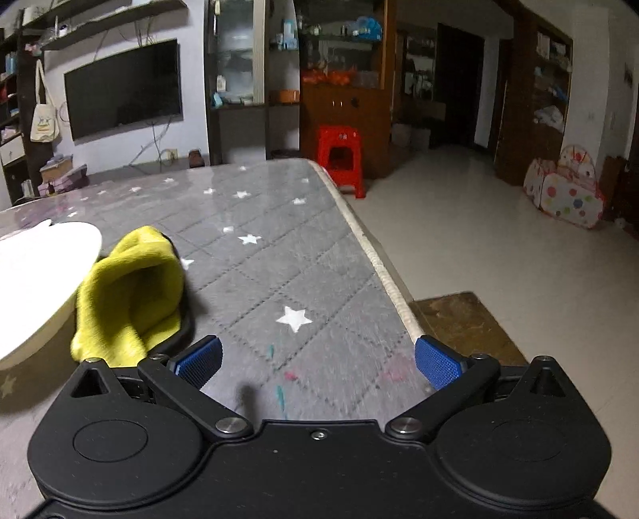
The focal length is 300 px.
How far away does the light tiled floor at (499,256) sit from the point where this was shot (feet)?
5 feet
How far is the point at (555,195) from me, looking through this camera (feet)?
7 feet
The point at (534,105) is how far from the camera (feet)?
8 feet
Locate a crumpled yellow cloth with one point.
(132,296)
